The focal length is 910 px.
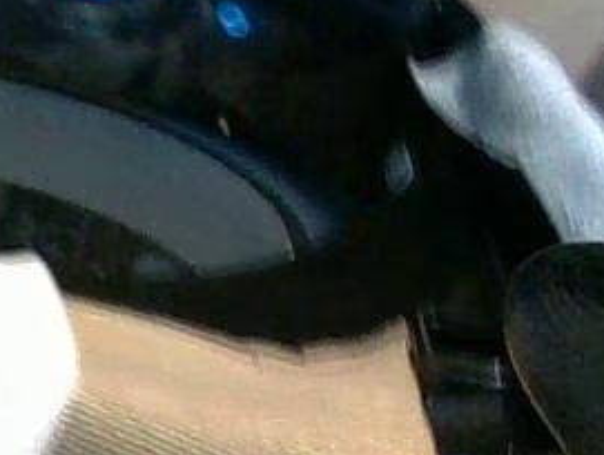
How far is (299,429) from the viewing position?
0.590ft

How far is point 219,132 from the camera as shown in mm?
522

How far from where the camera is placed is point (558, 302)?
10.0cm

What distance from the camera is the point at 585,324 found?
95 mm

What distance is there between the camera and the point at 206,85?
51.8cm

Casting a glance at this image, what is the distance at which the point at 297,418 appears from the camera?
0.183 metres
